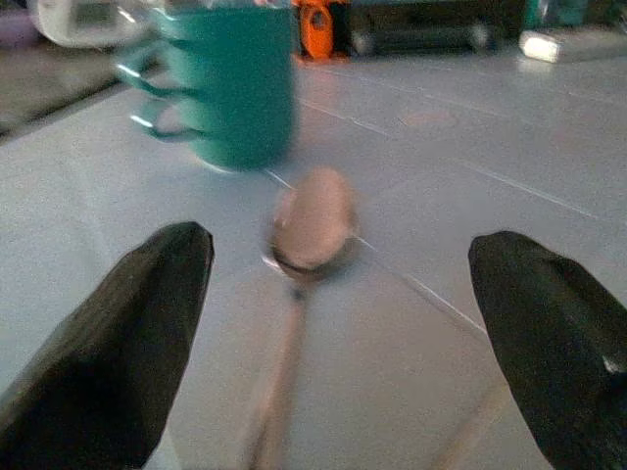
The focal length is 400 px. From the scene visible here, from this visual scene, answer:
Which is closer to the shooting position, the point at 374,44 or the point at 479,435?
the point at 479,435

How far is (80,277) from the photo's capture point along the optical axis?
0.178 meters

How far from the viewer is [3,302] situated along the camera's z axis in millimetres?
167

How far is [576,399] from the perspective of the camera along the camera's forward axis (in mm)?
63

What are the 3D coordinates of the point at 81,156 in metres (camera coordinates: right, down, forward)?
(-0.180, -0.057, 0.306)

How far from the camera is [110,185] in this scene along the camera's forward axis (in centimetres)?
25.8

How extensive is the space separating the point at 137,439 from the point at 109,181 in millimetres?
235

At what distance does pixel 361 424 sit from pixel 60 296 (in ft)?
0.444

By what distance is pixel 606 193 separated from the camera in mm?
221

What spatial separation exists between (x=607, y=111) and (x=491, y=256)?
342 mm

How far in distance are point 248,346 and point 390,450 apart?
2.29 inches

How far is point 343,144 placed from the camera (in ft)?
0.977

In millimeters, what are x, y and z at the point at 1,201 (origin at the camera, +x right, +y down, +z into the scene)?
(-195, -18, 247)

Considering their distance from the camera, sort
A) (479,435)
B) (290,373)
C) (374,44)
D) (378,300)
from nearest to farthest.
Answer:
(479,435) < (290,373) < (378,300) < (374,44)

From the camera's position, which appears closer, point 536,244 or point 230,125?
point 536,244

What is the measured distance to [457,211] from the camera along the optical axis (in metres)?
0.211

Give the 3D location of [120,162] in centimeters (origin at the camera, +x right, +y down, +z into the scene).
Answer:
(-14.2, -5.0, 29.1)

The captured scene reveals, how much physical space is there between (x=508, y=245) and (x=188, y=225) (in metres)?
0.073

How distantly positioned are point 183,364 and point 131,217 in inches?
6.40

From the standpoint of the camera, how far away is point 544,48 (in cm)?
50.9

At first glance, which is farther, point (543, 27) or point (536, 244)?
point (543, 27)

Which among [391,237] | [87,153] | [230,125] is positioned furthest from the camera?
[87,153]

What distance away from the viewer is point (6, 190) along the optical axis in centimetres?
26.2
